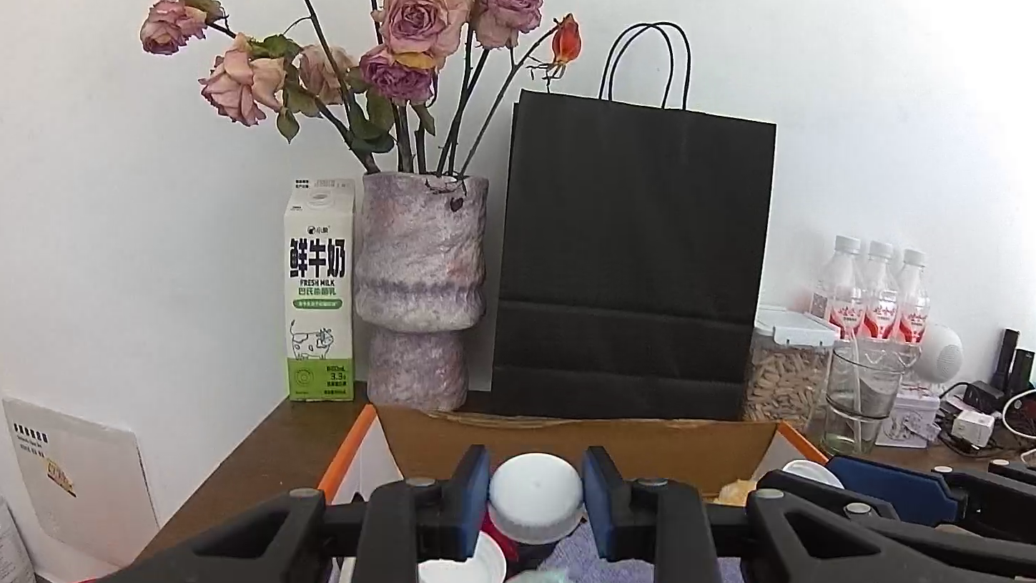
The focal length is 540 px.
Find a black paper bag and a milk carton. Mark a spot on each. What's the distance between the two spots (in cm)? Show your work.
Black paper bag: pixel (635, 211), depth: about 48.5 cm
Milk carton: pixel (317, 217), depth: about 48.8 cm
Gap across the image: about 30.8 cm
Depth gap = 48.8 - 48.5 = 0.3 cm
Total distance = sqrt(gap across the image^2 + depth gap^2) = sqrt(30.8^2 + 0.3^2) = 30.8 cm
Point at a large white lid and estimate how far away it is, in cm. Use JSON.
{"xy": [790, 327], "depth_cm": 50.2}
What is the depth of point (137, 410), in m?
0.646
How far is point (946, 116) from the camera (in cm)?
54.9
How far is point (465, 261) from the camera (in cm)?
49.5
